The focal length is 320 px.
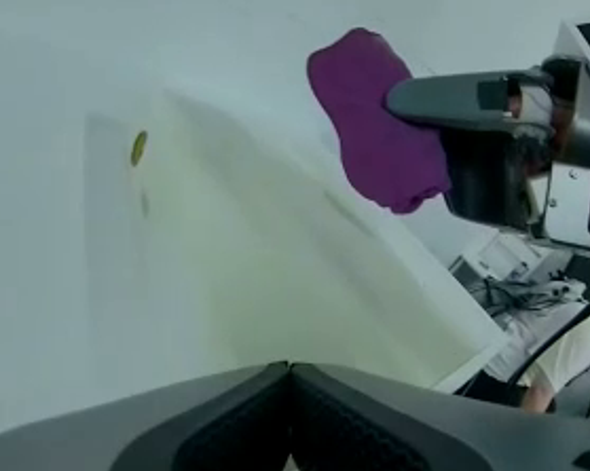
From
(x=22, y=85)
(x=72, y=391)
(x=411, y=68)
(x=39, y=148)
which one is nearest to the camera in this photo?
(x=72, y=391)

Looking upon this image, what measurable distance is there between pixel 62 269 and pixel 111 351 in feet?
0.207

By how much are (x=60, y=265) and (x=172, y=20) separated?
47.6 centimetres

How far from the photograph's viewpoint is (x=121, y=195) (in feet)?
0.825

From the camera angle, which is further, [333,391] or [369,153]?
[369,153]

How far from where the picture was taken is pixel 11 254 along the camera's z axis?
15.5 centimetres

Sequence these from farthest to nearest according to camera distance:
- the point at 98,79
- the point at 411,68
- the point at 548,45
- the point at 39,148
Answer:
the point at 548,45
the point at 411,68
the point at 98,79
the point at 39,148

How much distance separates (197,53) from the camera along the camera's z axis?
51.0cm

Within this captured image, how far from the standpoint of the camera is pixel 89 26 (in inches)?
15.45

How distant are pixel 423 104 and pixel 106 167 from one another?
10.63 inches

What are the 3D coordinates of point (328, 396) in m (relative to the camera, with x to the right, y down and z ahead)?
(0.010, 0.047, 0.088)

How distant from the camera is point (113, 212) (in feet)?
0.759

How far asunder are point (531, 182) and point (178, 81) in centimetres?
56.8

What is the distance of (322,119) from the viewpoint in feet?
2.463

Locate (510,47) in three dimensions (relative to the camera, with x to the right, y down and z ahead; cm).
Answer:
(75.6, -64.4, 88.1)

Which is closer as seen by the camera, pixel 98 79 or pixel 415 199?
pixel 415 199

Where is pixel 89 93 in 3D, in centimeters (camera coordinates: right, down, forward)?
(-26.1, -17.8, 34.0)

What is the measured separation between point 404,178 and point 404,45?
0.691 metres

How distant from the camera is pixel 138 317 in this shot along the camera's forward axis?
0.181 metres

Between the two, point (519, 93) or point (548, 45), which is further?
point (548, 45)

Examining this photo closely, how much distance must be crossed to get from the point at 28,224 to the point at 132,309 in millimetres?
93

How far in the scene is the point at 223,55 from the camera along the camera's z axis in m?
0.534

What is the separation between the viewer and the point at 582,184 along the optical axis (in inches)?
6.04
